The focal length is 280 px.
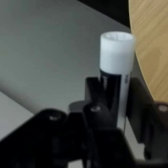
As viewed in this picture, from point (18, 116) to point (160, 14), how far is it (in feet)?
0.90

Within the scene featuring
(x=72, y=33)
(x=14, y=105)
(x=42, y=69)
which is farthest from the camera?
(x=72, y=33)

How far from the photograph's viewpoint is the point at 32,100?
504 mm

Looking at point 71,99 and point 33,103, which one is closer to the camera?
point 33,103

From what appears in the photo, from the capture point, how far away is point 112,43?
0.476 ft

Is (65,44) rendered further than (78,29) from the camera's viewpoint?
No

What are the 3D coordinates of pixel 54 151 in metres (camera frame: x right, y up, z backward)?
(-0.013, -0.028, -0.119)

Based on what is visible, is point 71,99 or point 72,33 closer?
point 71,99

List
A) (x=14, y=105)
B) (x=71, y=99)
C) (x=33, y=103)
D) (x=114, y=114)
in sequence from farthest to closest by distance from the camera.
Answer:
(x=71, y=99), (x=33, y=103), (x=14, y=105), (x=114, y=114)

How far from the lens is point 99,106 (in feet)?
0.43

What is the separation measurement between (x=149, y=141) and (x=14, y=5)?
801 millimetres

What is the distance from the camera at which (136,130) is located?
0.15 metres

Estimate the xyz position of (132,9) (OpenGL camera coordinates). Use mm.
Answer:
(78, 123, -467)

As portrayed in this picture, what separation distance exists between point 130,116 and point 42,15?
30.08 inches

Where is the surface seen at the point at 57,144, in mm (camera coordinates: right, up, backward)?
(-11, -25, -118)

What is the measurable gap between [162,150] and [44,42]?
0.64 meters

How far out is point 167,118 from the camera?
12.4cm

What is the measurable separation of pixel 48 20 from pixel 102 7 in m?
0.43

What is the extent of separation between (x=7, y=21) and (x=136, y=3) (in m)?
0.40

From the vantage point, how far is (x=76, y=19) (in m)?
0.97

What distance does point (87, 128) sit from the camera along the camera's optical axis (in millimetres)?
110

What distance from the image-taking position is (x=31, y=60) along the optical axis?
0.62 meters

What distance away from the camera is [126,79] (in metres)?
0.15
